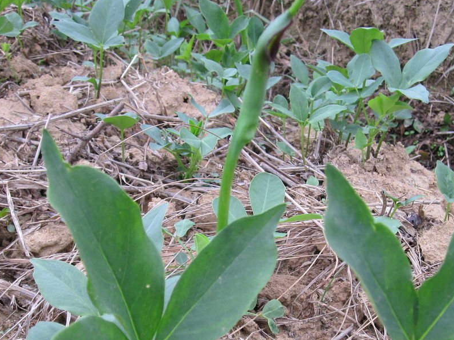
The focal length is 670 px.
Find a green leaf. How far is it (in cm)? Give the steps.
Position in the image: (108, 244)
Opposite edges: (45, 131), (155, 332)
Size in the image = sqrt((155 - 45)^2 + (332 - 131)^2) = 229 px
Physical size ≈ 8.6 cm
Depth = focal length * physical size / size in the image = 670 * 8.6 / 229 = 25.2 cm
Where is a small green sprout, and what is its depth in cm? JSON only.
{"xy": [98, 30], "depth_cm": 55.0}
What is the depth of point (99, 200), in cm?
25.0
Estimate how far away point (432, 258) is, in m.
0.452
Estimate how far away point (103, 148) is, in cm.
53.0
